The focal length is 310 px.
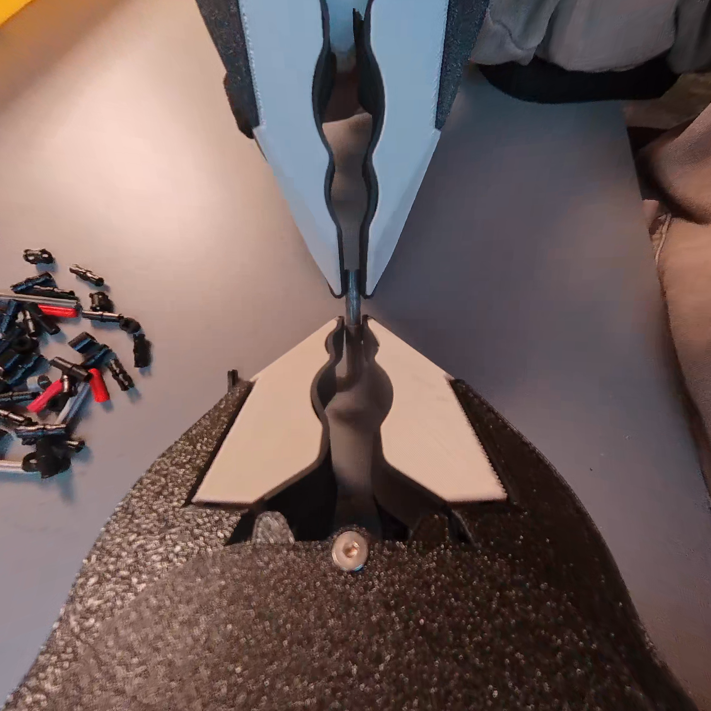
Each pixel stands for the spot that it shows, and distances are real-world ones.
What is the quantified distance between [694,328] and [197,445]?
0.245 metres

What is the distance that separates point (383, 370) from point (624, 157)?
271 millimetres

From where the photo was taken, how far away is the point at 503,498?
0.064 metres

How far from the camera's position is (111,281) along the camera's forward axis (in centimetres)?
16.1

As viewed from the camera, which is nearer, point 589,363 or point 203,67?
point 589,363

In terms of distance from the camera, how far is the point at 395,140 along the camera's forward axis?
0.108m

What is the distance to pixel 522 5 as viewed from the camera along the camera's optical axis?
0.179 meters

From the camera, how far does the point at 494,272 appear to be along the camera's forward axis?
18.7 centimetres

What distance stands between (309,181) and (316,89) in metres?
0.028

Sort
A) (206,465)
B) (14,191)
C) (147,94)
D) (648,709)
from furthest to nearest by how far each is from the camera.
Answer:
(147,94) → (14,191) → (206,465) → (648,709)

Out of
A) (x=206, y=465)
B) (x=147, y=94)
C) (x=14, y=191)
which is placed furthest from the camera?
(x=147, y=94)

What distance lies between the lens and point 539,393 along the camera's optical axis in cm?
16.9

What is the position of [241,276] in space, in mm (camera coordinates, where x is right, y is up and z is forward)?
(-61, 43, 170)

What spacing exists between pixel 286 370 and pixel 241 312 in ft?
0.255

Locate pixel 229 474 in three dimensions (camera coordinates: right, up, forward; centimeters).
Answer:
(-2.7, -2.6, 6.9)

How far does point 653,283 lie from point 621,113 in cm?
14.7

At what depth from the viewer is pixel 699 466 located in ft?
0.545

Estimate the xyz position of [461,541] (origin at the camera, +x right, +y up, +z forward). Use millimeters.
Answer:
(21, -37, 61)

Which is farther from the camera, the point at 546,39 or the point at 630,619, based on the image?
the point at 546,39

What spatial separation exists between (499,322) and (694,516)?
0.454 feet

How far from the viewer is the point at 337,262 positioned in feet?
0.405

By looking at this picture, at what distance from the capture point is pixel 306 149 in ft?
0.352

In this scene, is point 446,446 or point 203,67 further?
point 203,67
